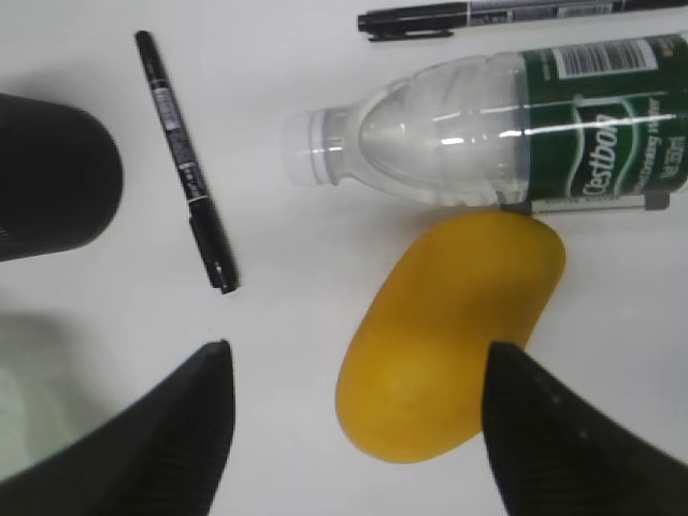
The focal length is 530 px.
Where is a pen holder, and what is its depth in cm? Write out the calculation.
Position in the image: (60, 166)
Endpoints: (61, 105), (61, 251)
Span in the image = 251 - 105 = 146 px
Actual span ≈ 7.1 cm
Depth = focal length × actual span / span in the image = 530 × 7.1 / 146 = 25.8 cm
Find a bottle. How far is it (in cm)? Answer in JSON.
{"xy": [574, 124], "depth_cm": 17.9}
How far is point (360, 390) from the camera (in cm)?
21.0
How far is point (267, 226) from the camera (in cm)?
26.1
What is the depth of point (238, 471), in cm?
27.5
